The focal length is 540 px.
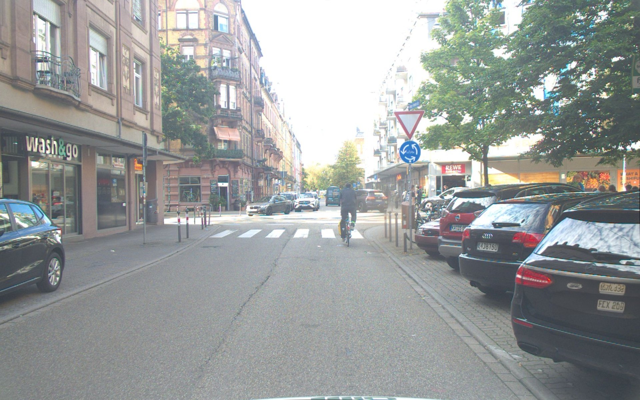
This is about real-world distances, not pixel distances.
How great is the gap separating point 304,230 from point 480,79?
888 centimetres

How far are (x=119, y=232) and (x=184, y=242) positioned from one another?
5023 mm

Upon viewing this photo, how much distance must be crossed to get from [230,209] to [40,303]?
1663 inches

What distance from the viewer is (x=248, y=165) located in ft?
185

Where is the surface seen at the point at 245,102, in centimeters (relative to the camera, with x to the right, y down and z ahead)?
(-828, -930, 5597)

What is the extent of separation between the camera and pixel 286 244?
54.5ft

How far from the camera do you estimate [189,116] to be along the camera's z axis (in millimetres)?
47849

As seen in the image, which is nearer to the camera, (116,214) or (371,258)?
(371,258)

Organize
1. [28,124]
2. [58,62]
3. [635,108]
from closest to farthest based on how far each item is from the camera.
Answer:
1. [28,124]
2. [635,108]
3. [58,62]

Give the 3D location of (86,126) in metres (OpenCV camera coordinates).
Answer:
(-8.08, -2.26, 18.19)

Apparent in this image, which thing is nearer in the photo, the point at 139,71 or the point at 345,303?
the point at 345,303

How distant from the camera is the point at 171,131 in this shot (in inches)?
1685

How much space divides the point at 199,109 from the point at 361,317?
37.6 meters

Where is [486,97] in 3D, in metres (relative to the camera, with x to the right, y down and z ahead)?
(4.96, -2.92, 16.56)

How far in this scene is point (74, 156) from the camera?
51.7 feet

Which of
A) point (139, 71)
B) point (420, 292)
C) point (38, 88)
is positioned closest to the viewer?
point (420, 292)

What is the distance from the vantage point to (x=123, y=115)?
69.5ft

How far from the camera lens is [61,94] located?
15.6m

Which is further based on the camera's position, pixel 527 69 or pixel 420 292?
pixel 527 69

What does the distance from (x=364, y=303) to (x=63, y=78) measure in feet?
41.3

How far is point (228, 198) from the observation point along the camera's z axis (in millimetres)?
49782

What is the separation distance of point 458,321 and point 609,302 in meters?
3.19

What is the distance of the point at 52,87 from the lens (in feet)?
50.0
